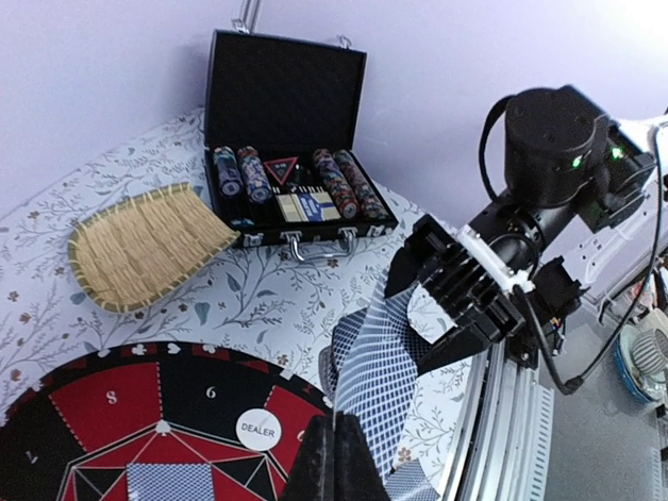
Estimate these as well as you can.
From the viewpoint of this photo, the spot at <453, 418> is 425 mm away.
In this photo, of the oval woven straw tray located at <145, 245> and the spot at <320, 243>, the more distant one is the spot at <320, 243>.
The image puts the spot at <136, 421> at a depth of 305 mm.
